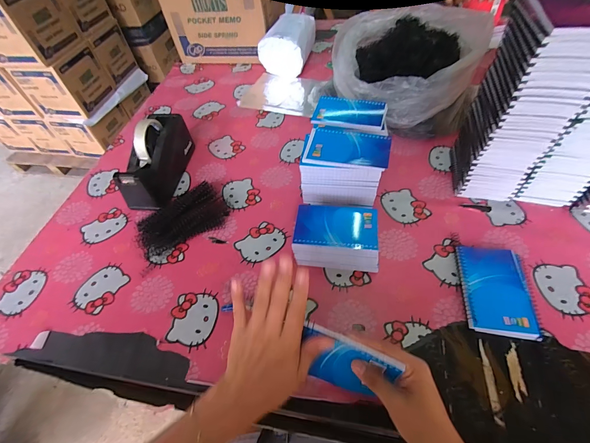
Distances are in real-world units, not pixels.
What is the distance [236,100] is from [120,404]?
4.178ft

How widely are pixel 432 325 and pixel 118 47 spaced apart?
2.492 meters

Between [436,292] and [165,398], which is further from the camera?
[436,292]

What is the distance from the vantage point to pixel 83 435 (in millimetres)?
1141

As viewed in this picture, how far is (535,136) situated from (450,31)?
0.407m

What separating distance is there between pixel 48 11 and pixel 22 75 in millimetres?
369

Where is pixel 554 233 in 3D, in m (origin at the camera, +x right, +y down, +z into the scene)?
(0.435, 0.020, 0.493)

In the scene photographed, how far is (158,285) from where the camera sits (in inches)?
19.30

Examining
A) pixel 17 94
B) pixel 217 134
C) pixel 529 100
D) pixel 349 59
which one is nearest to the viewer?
pixel 529 100

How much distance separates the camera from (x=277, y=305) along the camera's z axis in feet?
1.074

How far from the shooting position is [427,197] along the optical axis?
55.6 centimetres

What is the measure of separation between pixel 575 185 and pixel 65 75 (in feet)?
7.210

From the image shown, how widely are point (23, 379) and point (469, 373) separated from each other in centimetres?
174.6

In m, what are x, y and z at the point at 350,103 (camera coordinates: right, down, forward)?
(0.110, -0.234, 0.577)

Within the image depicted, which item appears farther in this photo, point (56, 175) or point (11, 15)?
point (56, 175)

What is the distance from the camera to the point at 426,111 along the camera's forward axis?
610mm

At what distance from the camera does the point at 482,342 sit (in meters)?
0.402

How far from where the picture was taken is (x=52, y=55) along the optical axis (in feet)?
5.040

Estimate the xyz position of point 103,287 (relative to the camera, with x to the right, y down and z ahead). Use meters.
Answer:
(-0.323, 0.111, 0.494)

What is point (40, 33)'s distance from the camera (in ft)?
4.858

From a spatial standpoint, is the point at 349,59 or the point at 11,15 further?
the point at 11,15

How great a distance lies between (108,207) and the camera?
1.997 ft

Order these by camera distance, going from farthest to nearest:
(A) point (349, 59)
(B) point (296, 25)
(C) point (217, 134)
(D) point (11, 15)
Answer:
(D) point (11, 15)
(B) point (296, 25)
(C) point (217, 134)
(A) point (349, 59)
